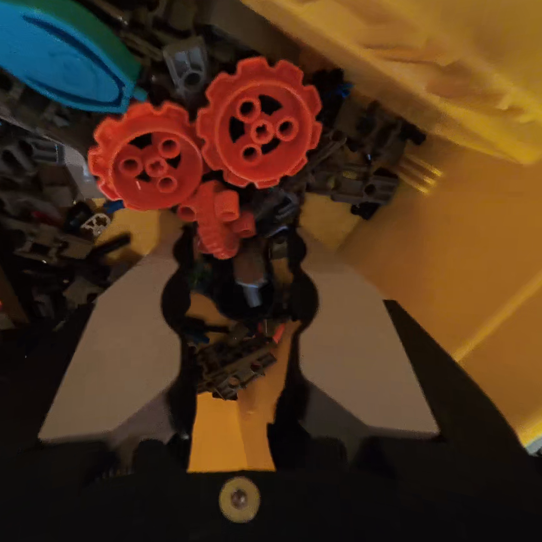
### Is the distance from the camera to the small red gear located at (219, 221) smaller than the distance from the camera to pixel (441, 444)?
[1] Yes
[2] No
[2] No

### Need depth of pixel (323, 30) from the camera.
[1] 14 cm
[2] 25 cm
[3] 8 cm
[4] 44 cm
[3] 8 cm

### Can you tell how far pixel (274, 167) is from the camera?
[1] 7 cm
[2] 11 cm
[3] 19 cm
[2] 11 cm

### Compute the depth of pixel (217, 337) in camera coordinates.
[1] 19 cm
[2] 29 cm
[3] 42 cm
[1] 19 cm

